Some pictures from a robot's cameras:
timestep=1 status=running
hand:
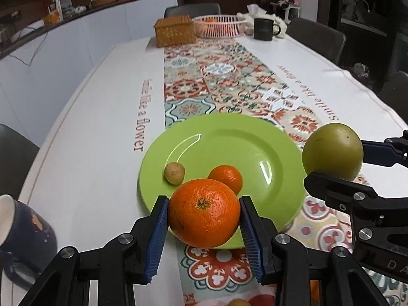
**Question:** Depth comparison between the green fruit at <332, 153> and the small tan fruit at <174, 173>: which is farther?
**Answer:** small tan fruit

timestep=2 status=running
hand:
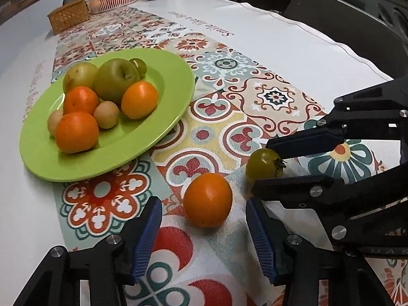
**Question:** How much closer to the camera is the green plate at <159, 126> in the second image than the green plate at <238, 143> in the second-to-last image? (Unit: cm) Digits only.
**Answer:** 14

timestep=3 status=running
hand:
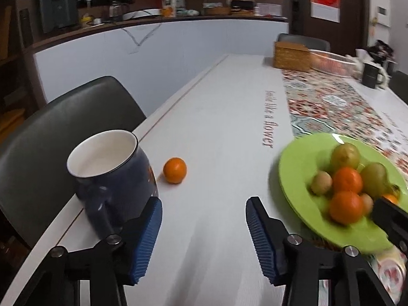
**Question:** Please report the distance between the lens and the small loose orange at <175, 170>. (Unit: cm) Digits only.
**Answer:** 25

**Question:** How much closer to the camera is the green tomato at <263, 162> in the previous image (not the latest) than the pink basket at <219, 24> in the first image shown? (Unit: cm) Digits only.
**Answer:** 58

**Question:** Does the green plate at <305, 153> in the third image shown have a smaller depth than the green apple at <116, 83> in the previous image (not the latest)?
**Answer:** No.

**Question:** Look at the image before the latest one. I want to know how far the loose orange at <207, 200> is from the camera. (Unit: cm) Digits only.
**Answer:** 12

